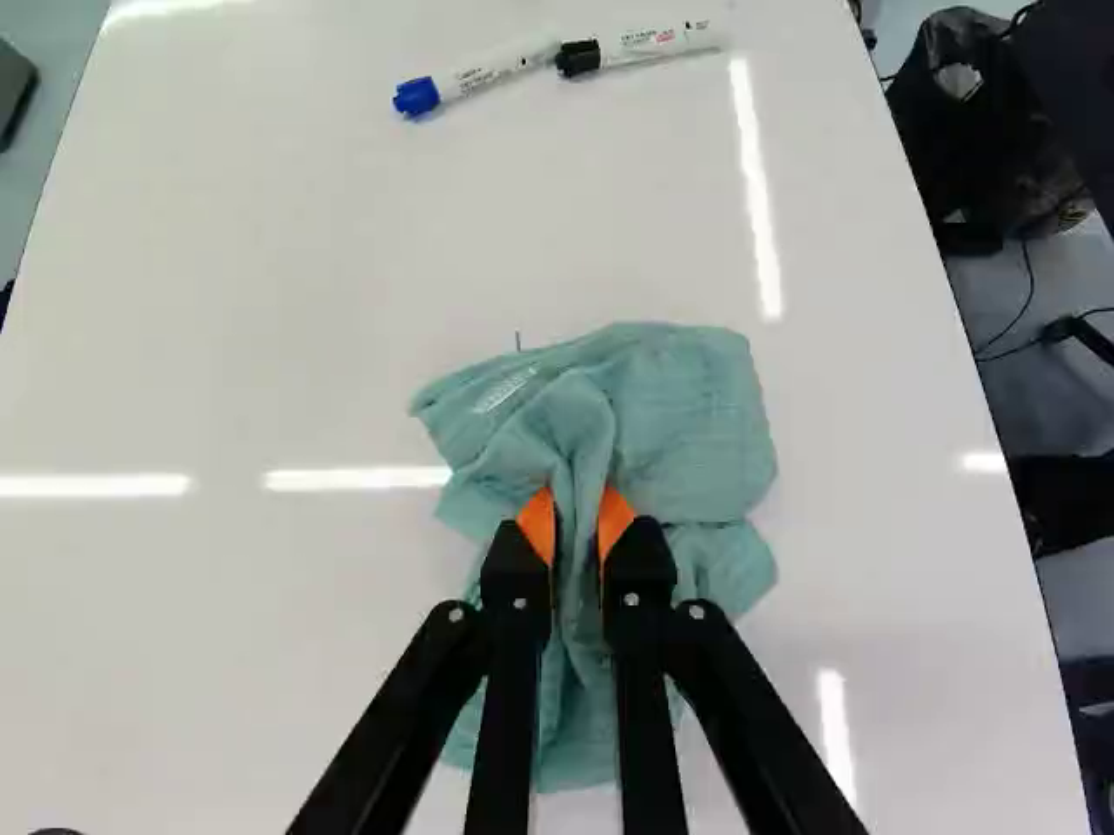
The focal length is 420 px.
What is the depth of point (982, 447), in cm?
22.6
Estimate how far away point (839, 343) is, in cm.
24.2
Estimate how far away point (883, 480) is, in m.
0.223
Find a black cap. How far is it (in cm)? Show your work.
Location: (580, 56)
Opposite edges: (556, 58), (599, 58)
Span in pixels = 599 - 556 = 43 px
Real span ≈ 3.0 cm
Distance from the camera = focal length * real span / span in pixels = 420 * 3.0 / 43 = 29.3 cm
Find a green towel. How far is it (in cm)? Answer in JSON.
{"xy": [672, 427], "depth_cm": 20.0}
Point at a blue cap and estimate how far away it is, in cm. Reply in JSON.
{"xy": [420, 96], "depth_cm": 27.2}
